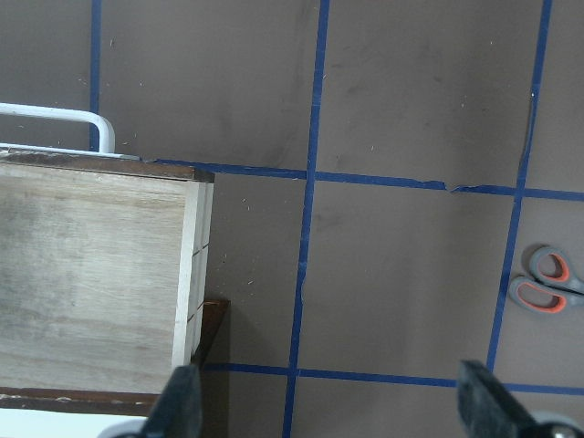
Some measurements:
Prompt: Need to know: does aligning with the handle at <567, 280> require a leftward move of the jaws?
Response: no

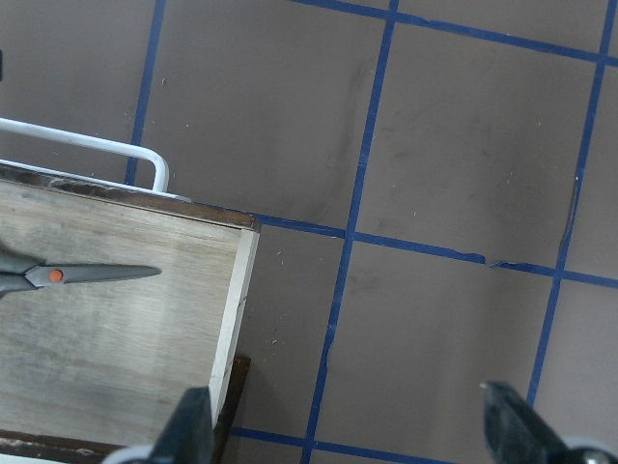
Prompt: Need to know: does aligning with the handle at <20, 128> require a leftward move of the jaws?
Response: yes

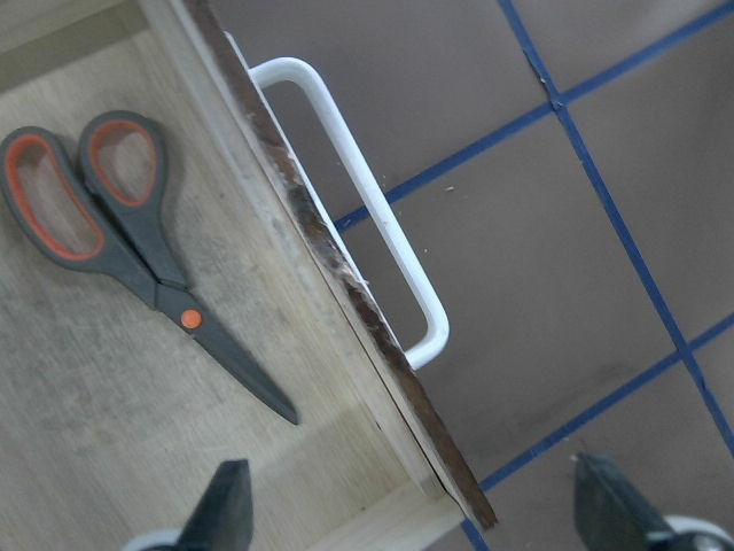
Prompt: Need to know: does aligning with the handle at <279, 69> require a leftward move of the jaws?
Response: yes

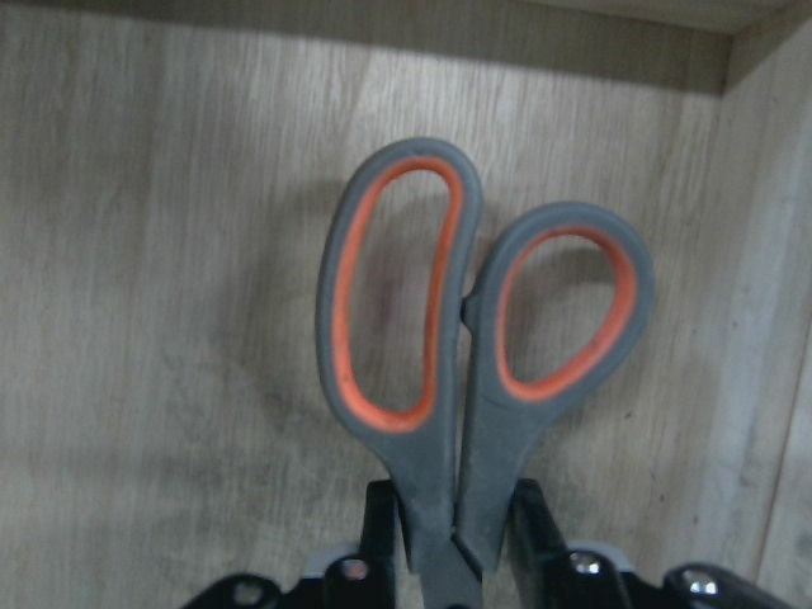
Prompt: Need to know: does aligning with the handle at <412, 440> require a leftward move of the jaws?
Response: yes

